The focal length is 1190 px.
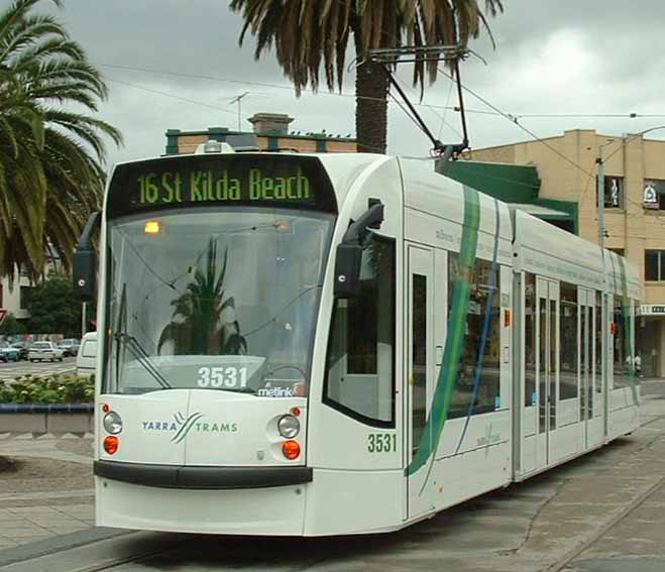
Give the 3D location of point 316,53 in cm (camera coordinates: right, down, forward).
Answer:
(-29, -414, 2122)

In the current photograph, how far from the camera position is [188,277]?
9.78 meters

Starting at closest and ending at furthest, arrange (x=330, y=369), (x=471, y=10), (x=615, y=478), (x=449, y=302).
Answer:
(x=330, y=369)
(x=449, y=302)
(x=615, y=478)
(x=471, y=10)

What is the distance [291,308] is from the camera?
9469 mm

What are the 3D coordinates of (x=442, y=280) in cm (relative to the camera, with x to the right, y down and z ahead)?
(102, -5, 1107)

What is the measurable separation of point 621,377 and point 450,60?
6.20 m

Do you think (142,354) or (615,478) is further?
(615,478)

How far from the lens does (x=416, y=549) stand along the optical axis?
10727mm

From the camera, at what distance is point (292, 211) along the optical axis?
9750mm

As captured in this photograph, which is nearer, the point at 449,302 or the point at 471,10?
the point at 449,302

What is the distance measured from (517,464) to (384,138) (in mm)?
8545

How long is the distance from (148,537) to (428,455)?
287cm

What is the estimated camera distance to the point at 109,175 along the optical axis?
10391mm

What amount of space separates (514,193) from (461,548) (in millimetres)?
47397

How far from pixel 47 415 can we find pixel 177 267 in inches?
536

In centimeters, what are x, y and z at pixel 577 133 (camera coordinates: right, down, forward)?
(1167, -725, 5662)

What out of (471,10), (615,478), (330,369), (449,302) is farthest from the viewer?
(471,10)

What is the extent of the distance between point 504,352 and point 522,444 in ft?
3.92

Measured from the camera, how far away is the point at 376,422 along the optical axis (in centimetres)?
974

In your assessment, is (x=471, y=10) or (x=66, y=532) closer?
(x=66, y=532)

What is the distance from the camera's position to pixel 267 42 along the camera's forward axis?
2167cm

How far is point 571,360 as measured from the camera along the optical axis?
16391mm

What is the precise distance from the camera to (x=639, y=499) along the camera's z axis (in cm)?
1420
